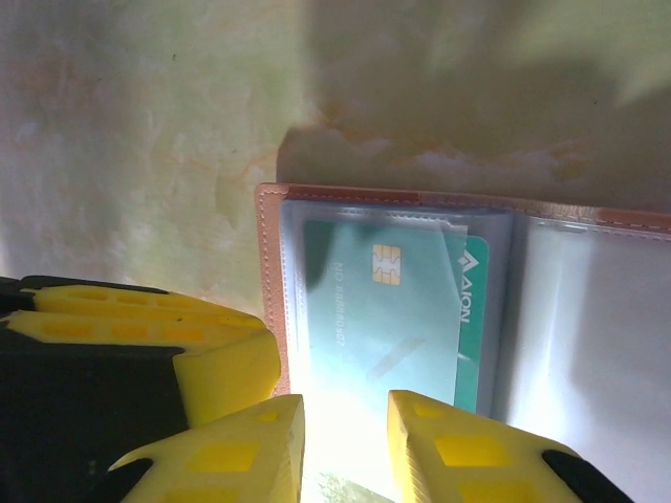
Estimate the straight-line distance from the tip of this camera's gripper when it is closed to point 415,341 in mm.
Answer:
30

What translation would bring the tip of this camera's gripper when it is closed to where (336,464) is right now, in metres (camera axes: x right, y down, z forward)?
(-0.003, 0.038, 0.050)

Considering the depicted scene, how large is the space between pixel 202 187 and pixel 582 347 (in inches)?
5.45

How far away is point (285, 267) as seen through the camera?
13.5 cm

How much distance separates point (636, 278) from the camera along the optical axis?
0.09 metres

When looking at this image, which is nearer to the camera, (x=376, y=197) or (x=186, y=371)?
(x=186, y=371)

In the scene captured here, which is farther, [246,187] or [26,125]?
[26,125]

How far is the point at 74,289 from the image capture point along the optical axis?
0.387 ft

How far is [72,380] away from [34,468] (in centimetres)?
1.7

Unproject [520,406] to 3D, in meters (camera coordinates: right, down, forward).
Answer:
(0.047, 0.039, 0.104)

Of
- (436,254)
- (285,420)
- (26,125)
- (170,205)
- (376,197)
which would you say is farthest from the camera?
(26,125)

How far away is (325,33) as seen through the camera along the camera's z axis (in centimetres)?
11.9

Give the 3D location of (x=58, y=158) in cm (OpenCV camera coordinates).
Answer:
(-14.9, -5.0, 21.4)

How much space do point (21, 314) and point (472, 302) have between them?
0.11m

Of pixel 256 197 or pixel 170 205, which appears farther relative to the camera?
pixel 170 205

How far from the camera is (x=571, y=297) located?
9.5 centimetres

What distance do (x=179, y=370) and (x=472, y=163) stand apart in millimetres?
86

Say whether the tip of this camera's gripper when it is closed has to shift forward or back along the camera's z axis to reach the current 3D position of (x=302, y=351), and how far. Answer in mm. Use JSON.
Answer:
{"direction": "forward", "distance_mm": 47}

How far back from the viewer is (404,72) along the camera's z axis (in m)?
0.11

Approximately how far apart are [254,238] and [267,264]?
0.01 metres

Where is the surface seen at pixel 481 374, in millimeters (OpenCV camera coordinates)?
(37, 32, 106)

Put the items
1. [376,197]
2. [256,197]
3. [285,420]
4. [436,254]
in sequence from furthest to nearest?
[256,197]
[376,197]
[436,254]
[285,420]

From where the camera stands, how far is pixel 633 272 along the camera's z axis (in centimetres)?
9.1

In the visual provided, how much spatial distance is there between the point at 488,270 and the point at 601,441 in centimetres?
4.7

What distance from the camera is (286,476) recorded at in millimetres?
69

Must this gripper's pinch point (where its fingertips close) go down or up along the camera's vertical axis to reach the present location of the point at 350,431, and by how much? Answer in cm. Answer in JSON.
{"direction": "down", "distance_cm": 2.2}

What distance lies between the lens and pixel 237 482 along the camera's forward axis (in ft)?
0.19
